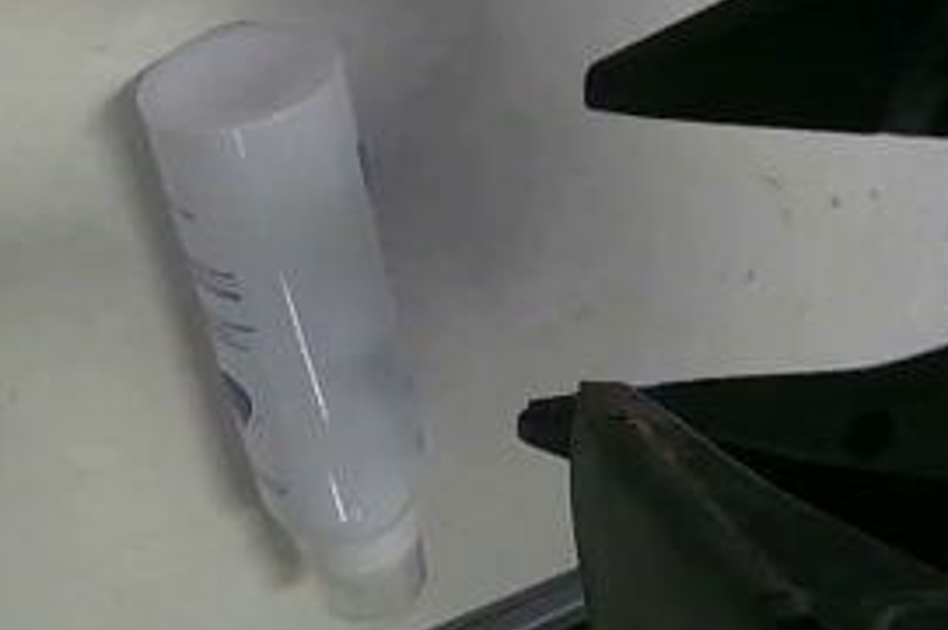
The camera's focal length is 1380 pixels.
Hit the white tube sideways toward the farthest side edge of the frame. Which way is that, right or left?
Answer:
right
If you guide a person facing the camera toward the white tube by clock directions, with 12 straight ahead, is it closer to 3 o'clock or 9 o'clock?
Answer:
3 o'clock
